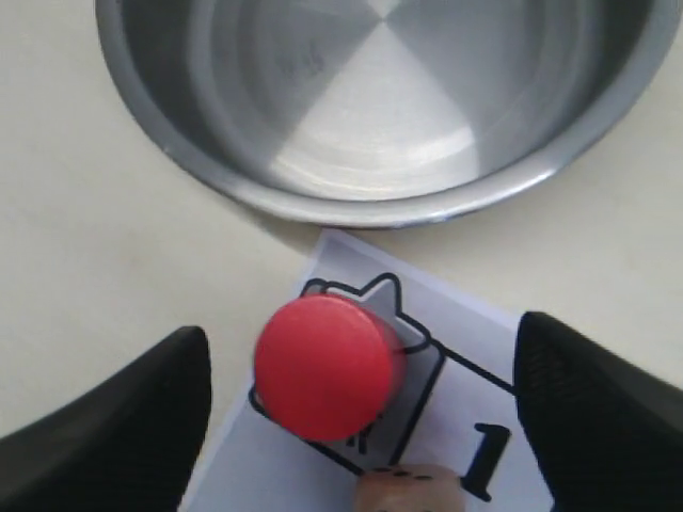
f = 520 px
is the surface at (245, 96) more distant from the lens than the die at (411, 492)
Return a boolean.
true
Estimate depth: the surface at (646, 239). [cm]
16.8 cm
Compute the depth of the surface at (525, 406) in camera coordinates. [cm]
11.3 cm
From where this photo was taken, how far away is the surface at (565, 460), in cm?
9.6 cm
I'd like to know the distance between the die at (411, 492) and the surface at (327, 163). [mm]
110 mm
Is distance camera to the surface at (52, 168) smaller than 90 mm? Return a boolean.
false
